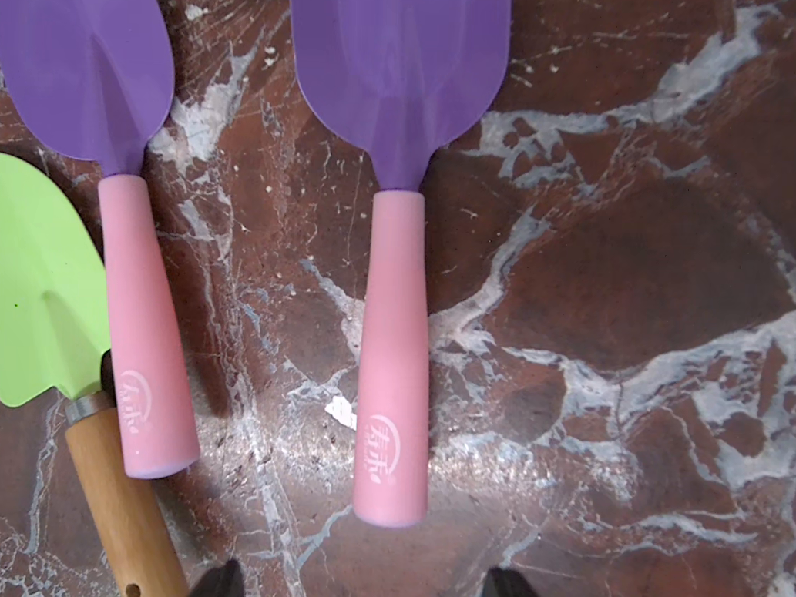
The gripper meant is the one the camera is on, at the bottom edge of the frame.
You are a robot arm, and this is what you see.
The gap from the gripper tips to the wooden handle located at column 121, row 500 is around 14.1 centimetres.
